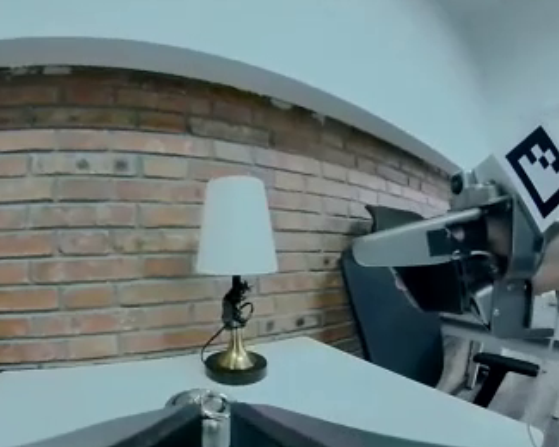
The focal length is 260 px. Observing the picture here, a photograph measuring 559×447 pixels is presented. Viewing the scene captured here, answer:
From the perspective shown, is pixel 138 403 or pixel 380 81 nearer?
pixel 138 403

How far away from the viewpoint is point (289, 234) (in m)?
0.77

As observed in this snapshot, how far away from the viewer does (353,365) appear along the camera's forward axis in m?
0.55

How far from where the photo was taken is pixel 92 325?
424mm

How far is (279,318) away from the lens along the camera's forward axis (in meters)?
0.71

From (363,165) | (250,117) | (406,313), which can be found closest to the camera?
(250,117)

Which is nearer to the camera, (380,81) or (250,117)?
(250,117)

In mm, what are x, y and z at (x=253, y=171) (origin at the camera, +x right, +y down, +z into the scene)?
(-68, -145, 721)

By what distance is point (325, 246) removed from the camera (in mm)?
848

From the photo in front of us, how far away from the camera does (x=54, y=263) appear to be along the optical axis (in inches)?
15.79

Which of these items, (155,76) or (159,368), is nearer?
(159,368)

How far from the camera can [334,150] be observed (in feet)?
3.04

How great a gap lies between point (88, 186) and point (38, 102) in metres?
0.24

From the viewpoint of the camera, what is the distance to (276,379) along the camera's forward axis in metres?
0.46

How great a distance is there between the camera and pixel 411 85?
1.07 metres

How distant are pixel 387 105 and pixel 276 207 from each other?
565 millimetres

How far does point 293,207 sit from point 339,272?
0.28 m

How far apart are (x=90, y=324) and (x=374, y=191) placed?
1.03m

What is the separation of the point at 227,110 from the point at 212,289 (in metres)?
0.48

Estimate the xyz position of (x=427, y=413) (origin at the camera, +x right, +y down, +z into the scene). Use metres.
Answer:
(0.270, 0.299, 0.353)

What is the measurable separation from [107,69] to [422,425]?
3.138 feet

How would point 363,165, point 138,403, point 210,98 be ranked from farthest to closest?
point 363,165 → point 210,98 → point 138,403

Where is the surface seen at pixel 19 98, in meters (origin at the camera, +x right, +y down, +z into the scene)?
(-0.545, -0.322, 0.394)
